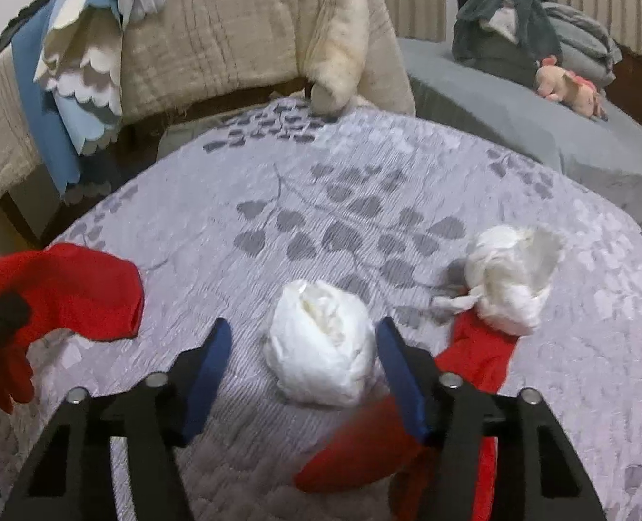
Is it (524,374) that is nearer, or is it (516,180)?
(524,374)

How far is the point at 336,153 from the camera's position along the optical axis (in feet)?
0.90

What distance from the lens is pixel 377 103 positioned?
454mm

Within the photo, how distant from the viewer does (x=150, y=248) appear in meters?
0.20

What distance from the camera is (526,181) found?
0.24 m

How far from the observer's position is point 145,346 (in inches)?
5.67

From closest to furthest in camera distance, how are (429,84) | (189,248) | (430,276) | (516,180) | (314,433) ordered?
1. (314,433)
2. (430,276)
3. (189,248)
4. (516,180)
5. (429,84)

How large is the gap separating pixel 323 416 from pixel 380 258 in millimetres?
102

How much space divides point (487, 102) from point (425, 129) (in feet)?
1.44

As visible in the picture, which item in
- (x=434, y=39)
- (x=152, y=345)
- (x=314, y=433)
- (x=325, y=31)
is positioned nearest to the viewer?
(x=314, y=433)

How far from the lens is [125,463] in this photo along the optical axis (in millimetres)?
97

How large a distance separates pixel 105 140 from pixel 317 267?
14.54 inches

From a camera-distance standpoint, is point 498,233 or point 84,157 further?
point 84,157

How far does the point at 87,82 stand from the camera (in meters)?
0.23

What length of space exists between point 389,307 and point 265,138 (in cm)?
24.1

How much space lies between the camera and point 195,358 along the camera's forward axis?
0.288 ft

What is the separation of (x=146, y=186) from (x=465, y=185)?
0.31 meters

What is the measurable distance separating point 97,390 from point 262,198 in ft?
0.61

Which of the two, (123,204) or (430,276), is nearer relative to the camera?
(430,276)

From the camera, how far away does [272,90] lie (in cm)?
41.6

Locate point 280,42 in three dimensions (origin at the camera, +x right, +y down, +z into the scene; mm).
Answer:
(-56, -322, 338)

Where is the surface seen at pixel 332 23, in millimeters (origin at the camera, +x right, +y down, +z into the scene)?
(20, -302, 281)

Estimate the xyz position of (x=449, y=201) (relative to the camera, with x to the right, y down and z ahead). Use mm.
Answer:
(107, -47, 220)
